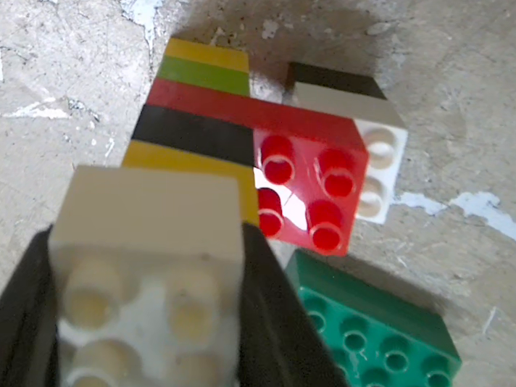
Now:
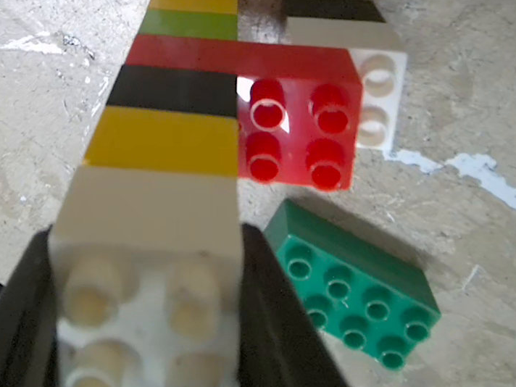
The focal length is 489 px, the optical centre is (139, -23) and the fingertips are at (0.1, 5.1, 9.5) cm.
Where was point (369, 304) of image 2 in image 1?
[387, 355]
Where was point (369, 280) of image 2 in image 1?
[385, 329]
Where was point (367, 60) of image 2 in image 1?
[370, 132]
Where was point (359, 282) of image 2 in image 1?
[375, 332]
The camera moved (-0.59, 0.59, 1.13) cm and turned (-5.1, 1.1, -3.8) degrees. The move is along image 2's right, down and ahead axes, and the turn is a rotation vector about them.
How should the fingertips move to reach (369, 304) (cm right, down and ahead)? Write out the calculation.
Match in image 1: (387, 355)
Lens distortion: small, but non-square pixels can throw off triangulation
Depth ≈ 18.5 cm
Right of the camera ≈ 8.7 cm
Down from the camera ≈ 11.6 cm
Offset = (right, down, depth) - fingertips = (8.7, 11.6, 18.5) - (0.1, 5.1, 9.5) = (8.6, 6.5, 9.0) cm
Is that point where the fingertips would close? no
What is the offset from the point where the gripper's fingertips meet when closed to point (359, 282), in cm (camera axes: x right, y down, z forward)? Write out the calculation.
Match in image 1: (375, 332)
Lens distortion: small, but non-square pixels can throw off triangulation
Depth ≈ 18.8 cm
Right of the camera ≈ 8.4 cm
Down from the camera ≈ 10.9 cm
Offset = (right, down, depth) - fingertips = (8.4, 10.9, 18.8) - (0.1, 5.1, 9.5) = (8.3, 5.8, 9.3) cm
Is that point where the fingertips would close? no
